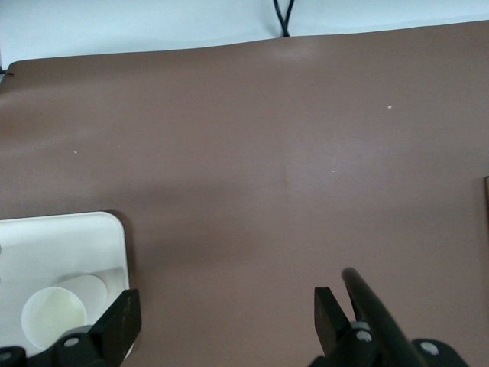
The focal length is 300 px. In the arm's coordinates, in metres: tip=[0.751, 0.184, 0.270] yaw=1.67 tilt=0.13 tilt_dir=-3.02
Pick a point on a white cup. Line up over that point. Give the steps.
White cup: pixel (70, 305)
Spot straight below the gripper: (238, 227)
Error right in the image ≈ -0.215 m
Error up in the image ≈ -0.092 m
Image right, in the arm's axes = (cos(yaw), sin(yaw)) = (cos(1.67), sin(1.67)) = (-0.099, 0.995)
Image up, in the arm's axes = (-sin(yaw), cos(yaw)) = (-0.995, -0.099)
Move = error right × image right + error up × image up = -0.215 × (-0.099, 0.995) + (-0.092) × (-0.995, -0.099) = (0.113, -0.205) m
Target = tip + move = (0.751, 0.184) + (0.113, -0.205) = (0.864, -0.021) m
Length of the move = √(0.113² + (-0.205)²) = 0.234 m
Lined up to begin with (within 0.02 m)? 0.234 ≥ 0.02, so no
